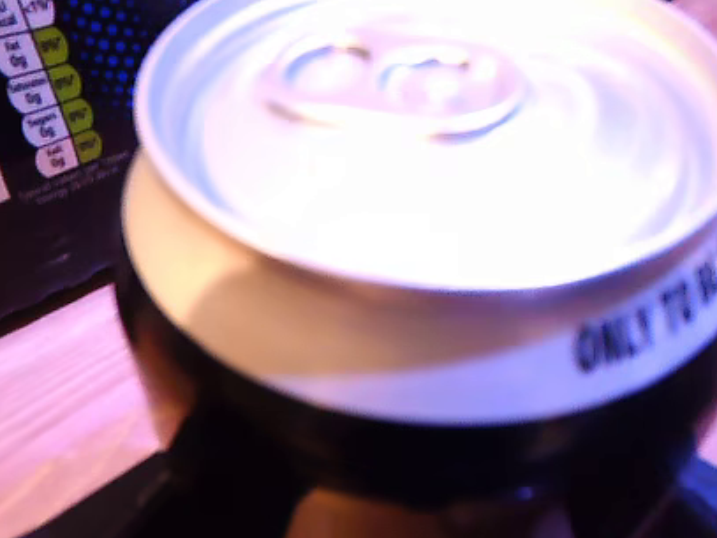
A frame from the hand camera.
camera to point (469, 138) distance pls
65 mm.
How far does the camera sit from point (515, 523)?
69 mm.
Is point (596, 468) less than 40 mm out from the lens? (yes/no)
No.
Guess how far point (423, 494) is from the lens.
64 mm.
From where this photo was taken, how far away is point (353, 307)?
58 mm.
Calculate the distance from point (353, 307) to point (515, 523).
26 mm.
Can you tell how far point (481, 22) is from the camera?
79 mm.
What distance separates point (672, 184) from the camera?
62 mm.
